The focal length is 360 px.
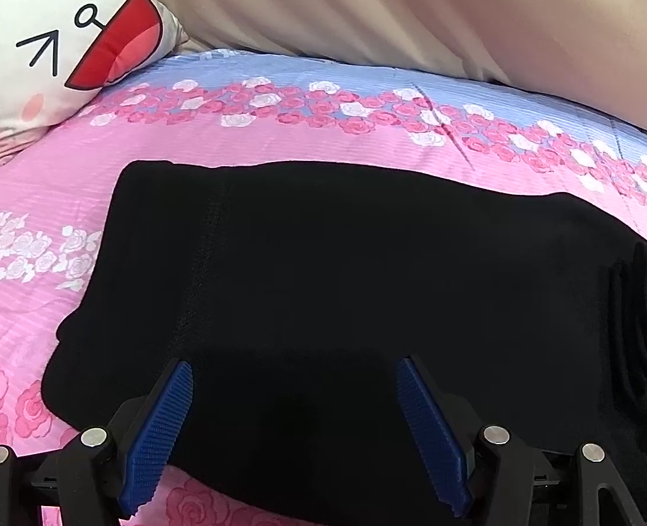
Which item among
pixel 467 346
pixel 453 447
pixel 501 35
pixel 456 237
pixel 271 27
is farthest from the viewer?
pixel 271 27

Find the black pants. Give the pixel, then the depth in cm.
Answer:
[341,288], 17.9 cm

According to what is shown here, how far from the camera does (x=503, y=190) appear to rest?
0.283m

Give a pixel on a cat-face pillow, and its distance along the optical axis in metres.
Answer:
(48, 37), 0.299 metres

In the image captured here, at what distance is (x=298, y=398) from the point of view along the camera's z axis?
0.487 ft

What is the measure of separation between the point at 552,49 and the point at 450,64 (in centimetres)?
14.9

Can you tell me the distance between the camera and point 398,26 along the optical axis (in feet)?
1.295

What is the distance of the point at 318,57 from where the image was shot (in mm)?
478

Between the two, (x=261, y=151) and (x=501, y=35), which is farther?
(x=501, y=35)

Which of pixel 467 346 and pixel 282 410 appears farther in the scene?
pixel 467 346

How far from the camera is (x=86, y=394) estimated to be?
0.137 meters

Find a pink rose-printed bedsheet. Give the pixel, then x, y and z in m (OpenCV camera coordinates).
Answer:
[19,405], at (-0.176, 0.083, 0.143)

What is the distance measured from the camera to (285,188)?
0.662 ft

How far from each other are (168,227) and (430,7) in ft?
1.330

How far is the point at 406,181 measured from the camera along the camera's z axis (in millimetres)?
221

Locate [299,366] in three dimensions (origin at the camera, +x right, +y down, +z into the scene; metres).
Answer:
(-0.010, 0.046, 0.156)

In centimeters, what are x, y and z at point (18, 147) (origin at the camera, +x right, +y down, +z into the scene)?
(-42.0, -16.6, 35.2)

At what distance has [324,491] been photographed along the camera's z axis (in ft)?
0.421

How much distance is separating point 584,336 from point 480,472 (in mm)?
167

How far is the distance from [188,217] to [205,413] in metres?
0.105
